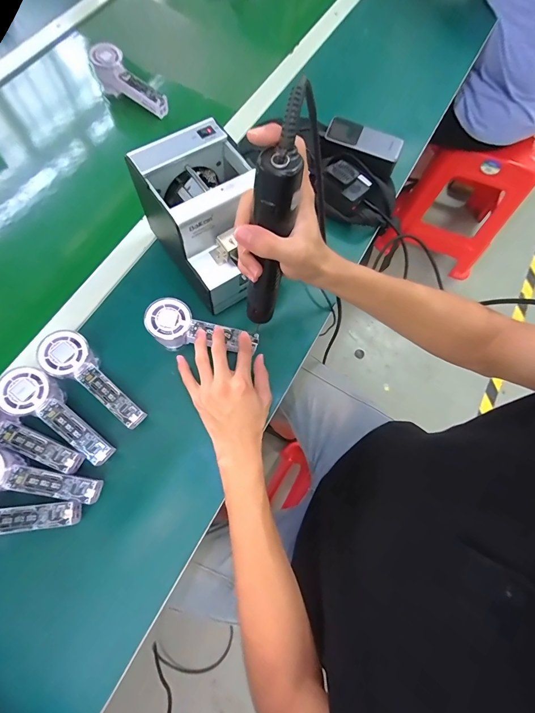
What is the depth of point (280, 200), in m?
0.31
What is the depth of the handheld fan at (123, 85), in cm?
62.2
